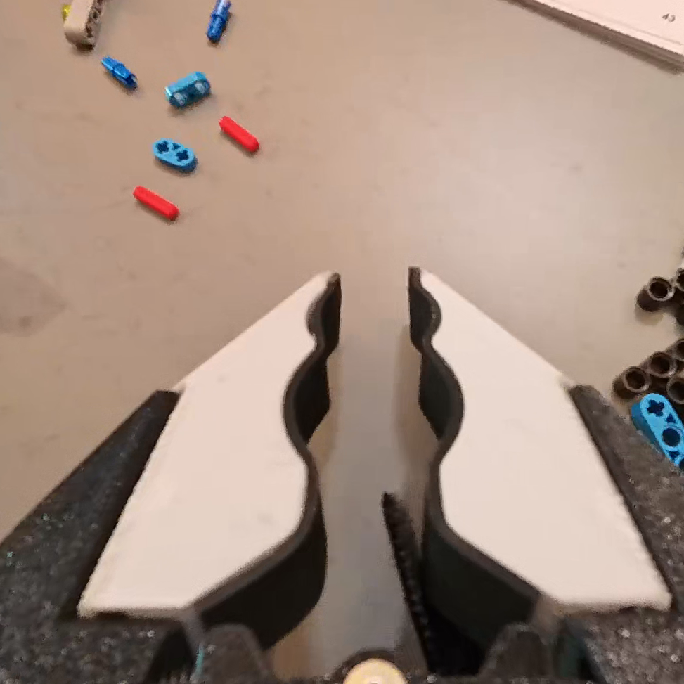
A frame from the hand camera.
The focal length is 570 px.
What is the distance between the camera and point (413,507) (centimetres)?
The camera is 15 cm from point (413,507).

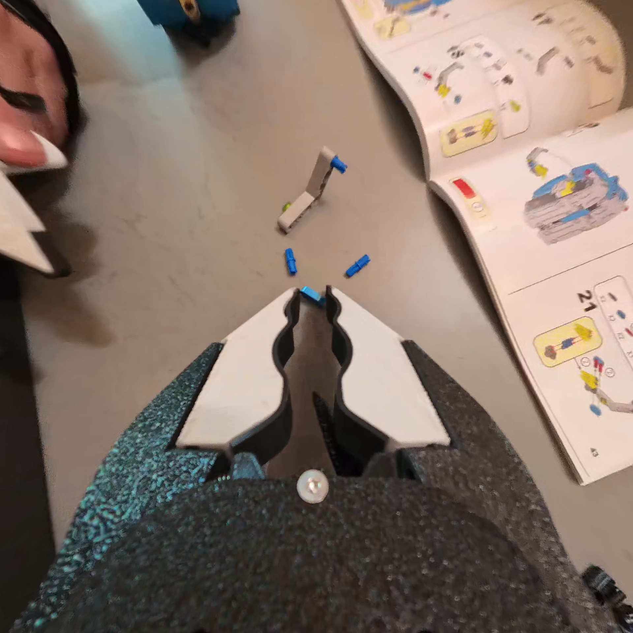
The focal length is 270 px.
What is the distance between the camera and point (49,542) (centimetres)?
The camera is 14 cm from point (49,542).

